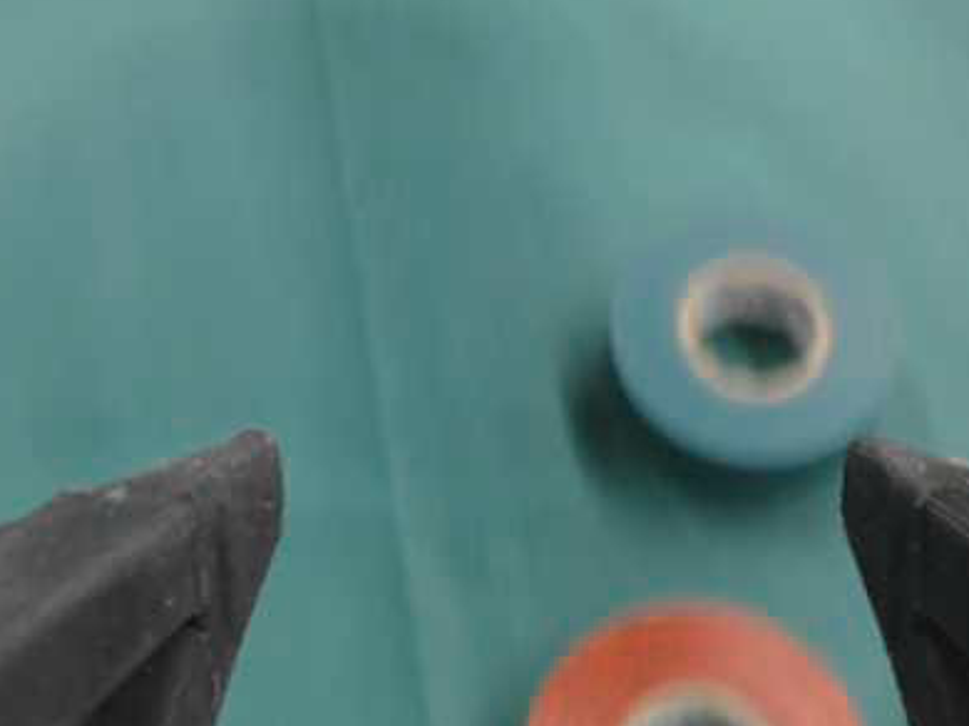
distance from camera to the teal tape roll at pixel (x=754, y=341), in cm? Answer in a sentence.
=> From where the picture was taken, the teal tape roll at pixel (x=754, y=341) is about 40.5 cm away.
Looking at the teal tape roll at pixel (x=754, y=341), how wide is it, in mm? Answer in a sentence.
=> The physical width of the teal tape roll at pixel (x=754, y=341) comes out to 68 mm.
